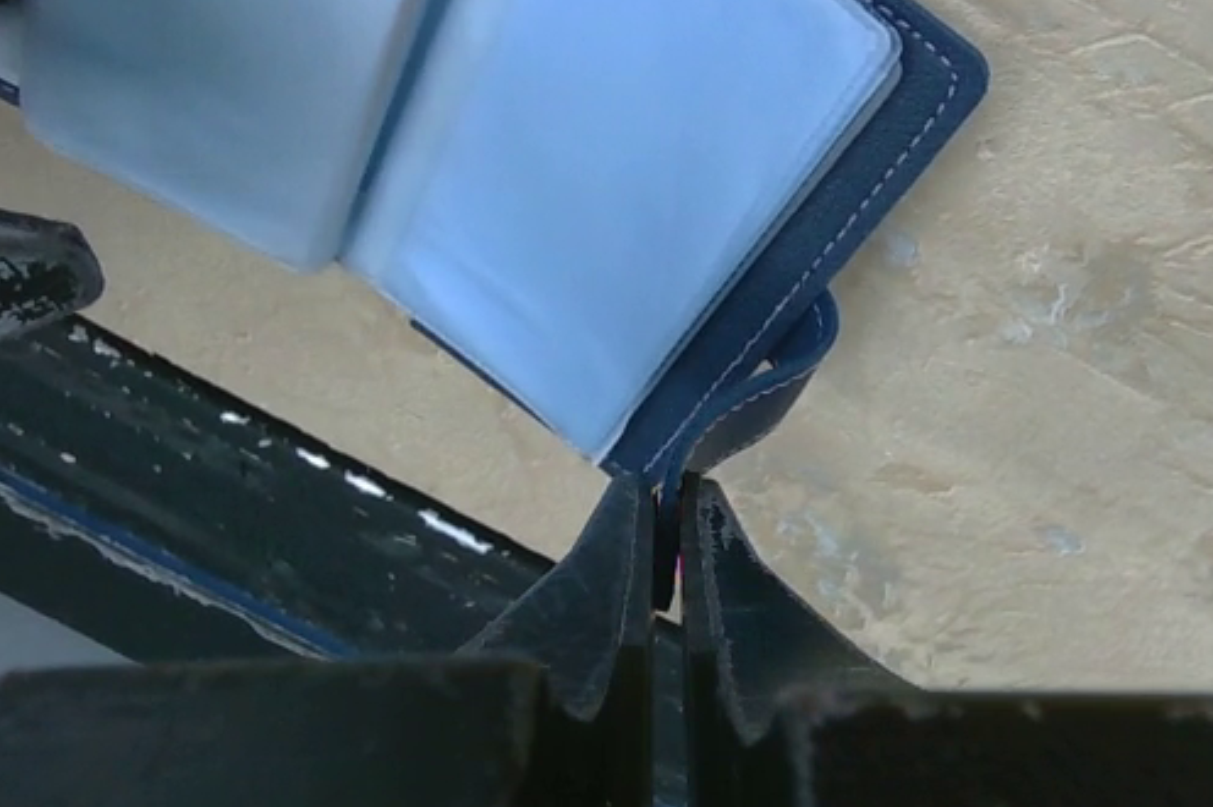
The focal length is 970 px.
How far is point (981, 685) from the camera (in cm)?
22.0
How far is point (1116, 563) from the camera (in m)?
0.187
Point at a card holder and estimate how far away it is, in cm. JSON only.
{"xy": [668, 363], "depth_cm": 16.1}
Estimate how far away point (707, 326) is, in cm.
15.7
